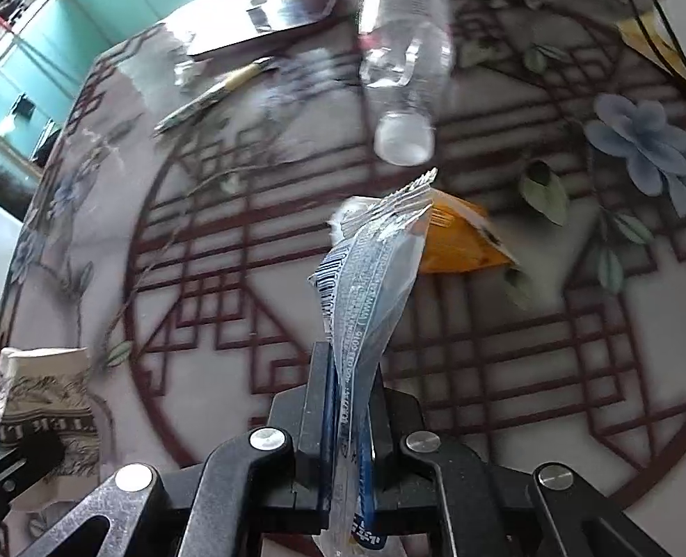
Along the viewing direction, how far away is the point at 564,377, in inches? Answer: 7.0 in
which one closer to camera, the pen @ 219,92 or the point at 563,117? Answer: the point at 563,117
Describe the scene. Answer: A black gripper holds a crumpled clear plastic wrapper with blue and white printing above a table. The table surface has a dark red lattice pattern with blue flowers and green leaves. An orange packet, a clear bottle, a slim pen-like item and a patterned paper-like item at the left are also around, with a turquoise wall in the background.
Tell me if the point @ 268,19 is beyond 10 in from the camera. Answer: yes
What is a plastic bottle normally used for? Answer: It is used to hold and carry drinks such as water.
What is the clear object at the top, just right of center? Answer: A clear plastic bottle
